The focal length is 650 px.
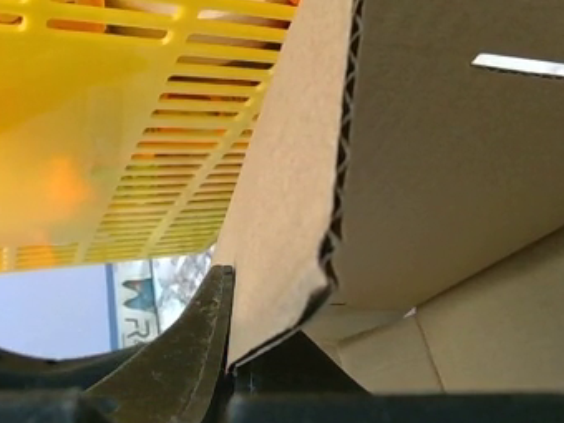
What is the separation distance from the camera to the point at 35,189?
345 millimetres

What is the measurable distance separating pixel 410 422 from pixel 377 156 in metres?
0.142

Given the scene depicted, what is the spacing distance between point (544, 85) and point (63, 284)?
0.820 meters

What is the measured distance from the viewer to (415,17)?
0.127 m

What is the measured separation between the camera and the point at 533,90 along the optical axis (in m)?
0.150

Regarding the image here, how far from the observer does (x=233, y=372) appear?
0.089m

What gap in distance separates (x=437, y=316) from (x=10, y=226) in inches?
10.20

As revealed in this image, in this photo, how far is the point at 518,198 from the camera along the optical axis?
20.0 cm

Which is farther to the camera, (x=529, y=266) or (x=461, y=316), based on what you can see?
(x=461, y=316)

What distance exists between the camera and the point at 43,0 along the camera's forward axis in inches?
7.90

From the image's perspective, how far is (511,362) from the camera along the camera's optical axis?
0.240m

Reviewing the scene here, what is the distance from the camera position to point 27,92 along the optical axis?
0.821ft

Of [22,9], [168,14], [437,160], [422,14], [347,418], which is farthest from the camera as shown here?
[168,14]

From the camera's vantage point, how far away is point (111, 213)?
1.332 feet

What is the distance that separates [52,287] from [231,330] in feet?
2.703

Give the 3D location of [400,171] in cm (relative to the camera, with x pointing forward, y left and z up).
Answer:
(18.1, -3.3, 1.1)

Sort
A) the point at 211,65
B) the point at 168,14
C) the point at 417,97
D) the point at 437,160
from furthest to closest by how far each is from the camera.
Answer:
the point at 211,65 → the point at 168,14 → the point at 437,160 → the point at 417,97

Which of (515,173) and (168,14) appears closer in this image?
(515,173)

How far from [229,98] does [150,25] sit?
0.239 ft

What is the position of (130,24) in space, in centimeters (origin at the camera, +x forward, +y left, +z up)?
(22.2, 5.2, 6.5)

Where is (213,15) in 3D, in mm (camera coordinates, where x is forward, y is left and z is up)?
(231, 25, 70)

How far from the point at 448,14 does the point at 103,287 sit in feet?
2.724

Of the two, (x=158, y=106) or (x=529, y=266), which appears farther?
(x=158, y=106)
